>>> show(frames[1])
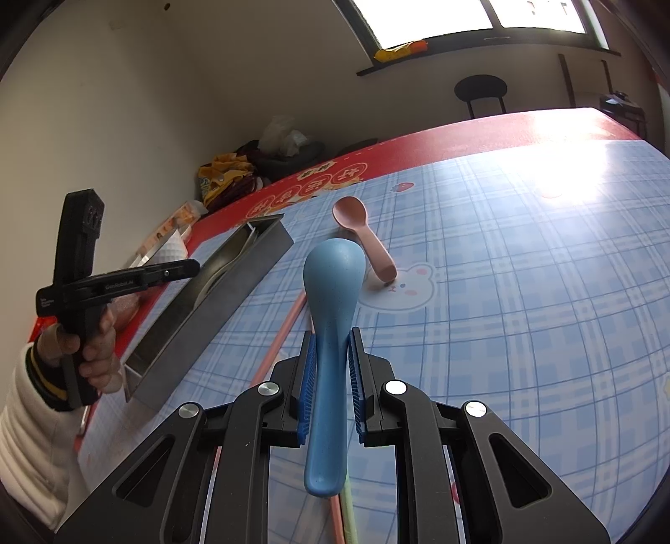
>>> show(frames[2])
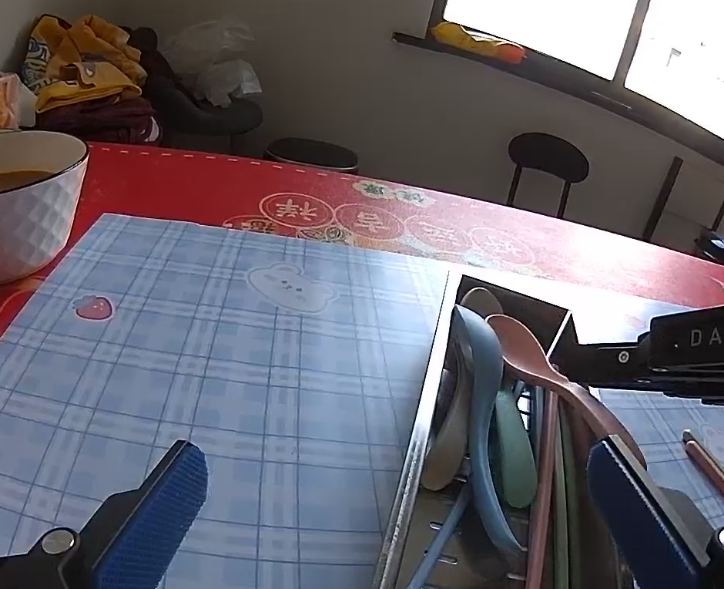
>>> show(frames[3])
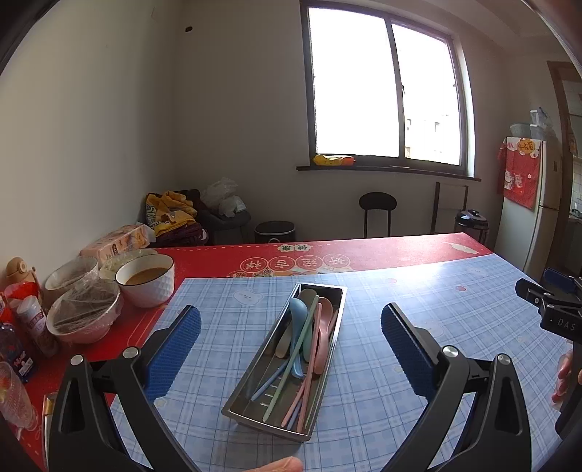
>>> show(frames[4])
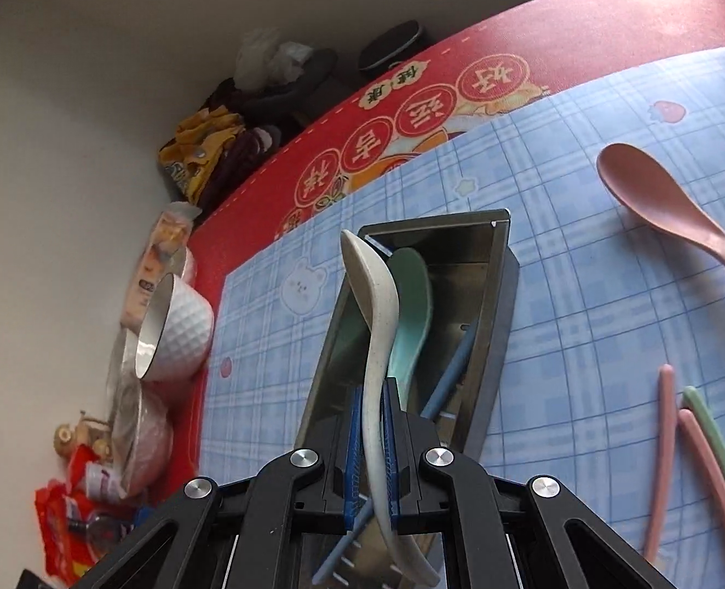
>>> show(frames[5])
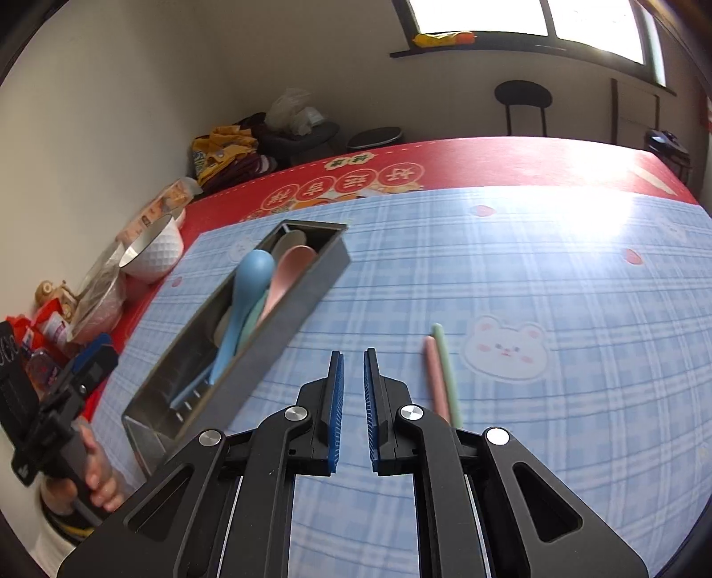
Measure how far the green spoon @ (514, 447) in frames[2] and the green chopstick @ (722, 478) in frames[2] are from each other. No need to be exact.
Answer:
The distance from the green spoon @ (514, 447) in frames[2] to the green chopstick @ (722, 478) in frames[2] is 17cm.
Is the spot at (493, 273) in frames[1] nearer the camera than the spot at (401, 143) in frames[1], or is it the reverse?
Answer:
Comparing the spot at (493, 273) in frames[1] and the spot at (401, 143) in frames[1], the smaller distance from the camera belongs to the spot at (493, 273) in frames[1].
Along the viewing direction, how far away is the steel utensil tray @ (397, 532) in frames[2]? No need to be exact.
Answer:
Relative to the camera, the steel utensil tray @ (397, 532) in frames[2] sits at a depth of 14cm.
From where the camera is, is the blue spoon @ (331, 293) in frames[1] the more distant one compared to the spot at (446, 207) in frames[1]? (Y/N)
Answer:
N
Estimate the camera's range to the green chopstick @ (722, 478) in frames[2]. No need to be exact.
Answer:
The picture puts the green chopstick @ (722, 478) in frames[2] at a depth of 23cm.
